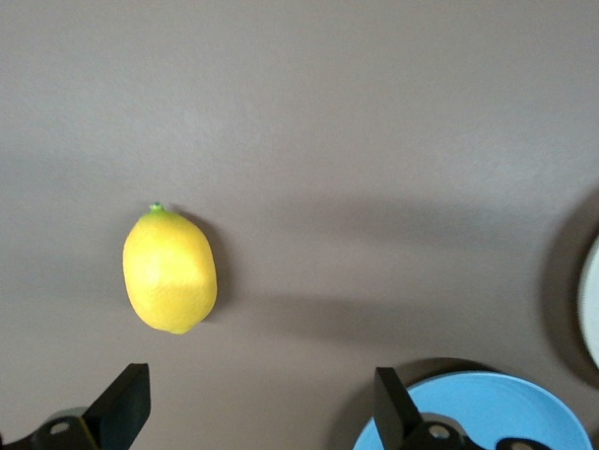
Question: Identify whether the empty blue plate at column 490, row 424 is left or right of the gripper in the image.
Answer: right

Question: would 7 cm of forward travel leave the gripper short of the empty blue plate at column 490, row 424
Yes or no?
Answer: yes

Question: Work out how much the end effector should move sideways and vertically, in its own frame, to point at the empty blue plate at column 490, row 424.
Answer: right: 17.7 cm, then down: 10.1 cm

